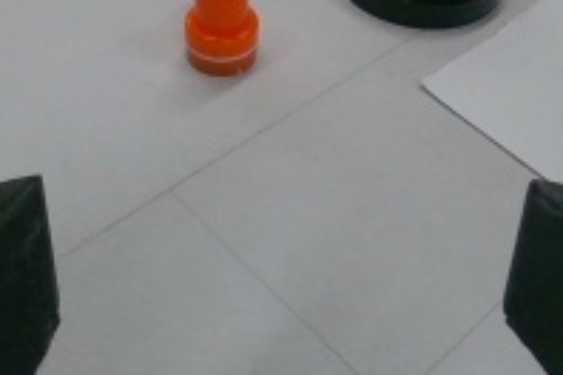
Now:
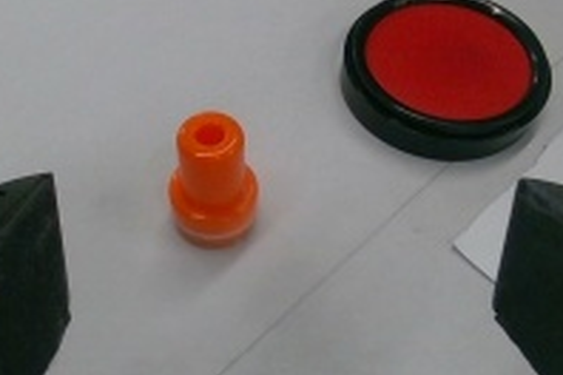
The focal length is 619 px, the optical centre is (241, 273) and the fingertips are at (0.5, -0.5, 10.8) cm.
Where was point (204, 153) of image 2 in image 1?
out of view
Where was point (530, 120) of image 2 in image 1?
out of view
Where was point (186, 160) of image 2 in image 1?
out of view
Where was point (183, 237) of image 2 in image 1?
[194, 65]
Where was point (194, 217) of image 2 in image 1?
[205, 39]
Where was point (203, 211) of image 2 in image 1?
[213, 34]
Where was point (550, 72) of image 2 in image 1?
out of view
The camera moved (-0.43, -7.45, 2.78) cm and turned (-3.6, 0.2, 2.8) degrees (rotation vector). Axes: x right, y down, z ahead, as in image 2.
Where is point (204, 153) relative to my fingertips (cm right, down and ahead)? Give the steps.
In image 1: out of view, so can't triangulate
Depth by eye ≈ 15.6 cm
Right of the camera = (x − centre x) × depth / focal length = (204 − 241) × 15.6 / 619 = -0.9 cm
Down from the camera = (y − centre y) × depth / focal length = (153 − 273) × 15.6 / 619 = -3.0 cm
Offset = (right, down, depth) − fingertips = (-0.9, -3.0, 15.6) − (0.5, -0.5, 10.8) = (-1.4, -2.5, 4.8) cm
Between the fingers? no
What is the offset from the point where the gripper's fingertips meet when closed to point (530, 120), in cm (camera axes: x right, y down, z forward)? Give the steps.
In image 1: out of view, so can't triangulate
Depth by eye ≈ 19.4 cm
Right of the camera = (x − centre x) × depth / focal length = (530 − 241) × 19.4 / 619 = 9.1 cm
Down from the camera = (y − centre y) × depth / focal length = (120 − 273) × 19.4 / 619 = -4.8 cm
Offset = (right, down, depth) − fingertips = (9.1, -4.8, 19.4) − (0.5, -0.5, 10.8) = (8.6, -4.3, 8.6) cm
Between the fingers? no
